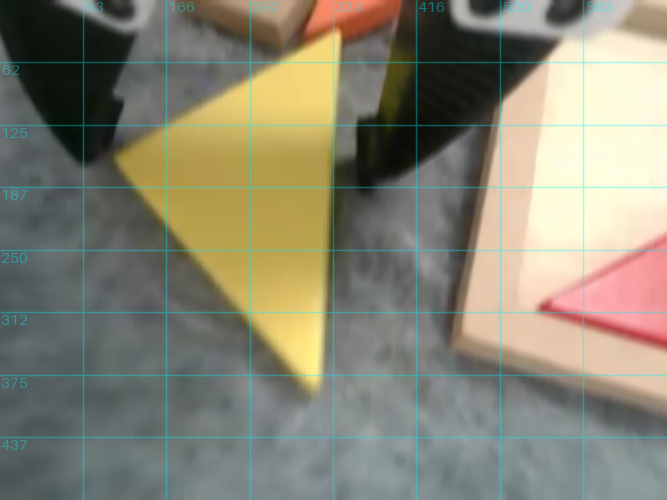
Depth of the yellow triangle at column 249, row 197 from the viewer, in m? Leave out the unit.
0.101
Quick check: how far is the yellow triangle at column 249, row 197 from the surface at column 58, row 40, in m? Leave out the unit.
0.043
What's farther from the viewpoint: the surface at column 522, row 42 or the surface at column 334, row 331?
surface at column 334, row 331
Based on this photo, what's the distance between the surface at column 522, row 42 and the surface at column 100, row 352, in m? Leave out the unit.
0.095
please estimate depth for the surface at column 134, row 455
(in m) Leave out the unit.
0.086
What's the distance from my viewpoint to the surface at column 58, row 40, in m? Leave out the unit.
0.077
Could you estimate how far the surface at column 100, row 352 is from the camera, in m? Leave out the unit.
0.094
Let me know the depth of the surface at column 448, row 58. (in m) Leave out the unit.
0.082
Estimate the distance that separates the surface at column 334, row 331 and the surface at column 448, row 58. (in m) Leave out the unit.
0.056
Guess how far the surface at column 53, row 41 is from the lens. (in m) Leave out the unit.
0.078
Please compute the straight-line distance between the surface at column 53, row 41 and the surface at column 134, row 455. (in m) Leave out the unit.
0.073
